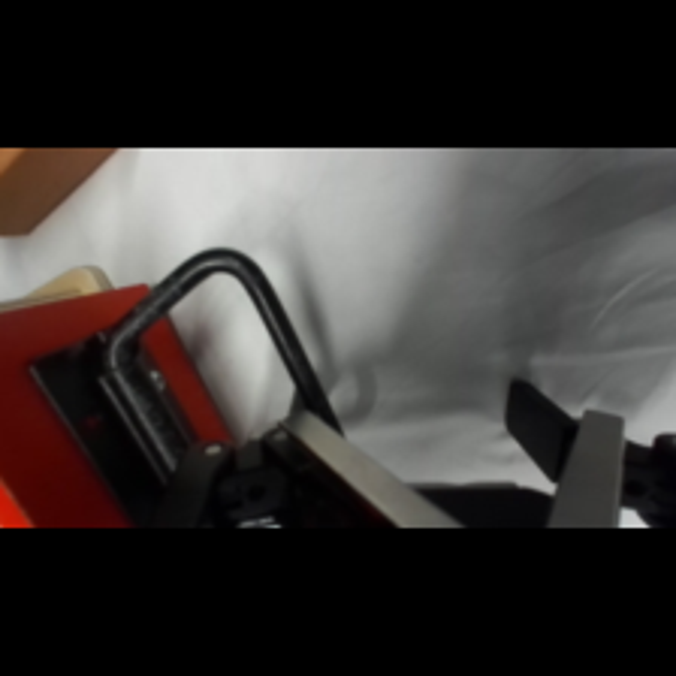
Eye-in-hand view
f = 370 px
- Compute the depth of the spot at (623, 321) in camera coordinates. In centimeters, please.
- approximately 13.9 centimeters
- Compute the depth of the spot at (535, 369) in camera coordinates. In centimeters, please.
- approximately 15.1 centimeters
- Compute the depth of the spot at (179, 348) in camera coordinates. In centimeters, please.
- approximately 17.2 centimeters
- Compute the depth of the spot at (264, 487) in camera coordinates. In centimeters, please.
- approximately 9.9 centimeters
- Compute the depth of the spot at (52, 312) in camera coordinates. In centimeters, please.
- approximately 12.2 centimeters
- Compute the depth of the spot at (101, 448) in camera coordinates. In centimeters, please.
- approximately 12.0 centimeters
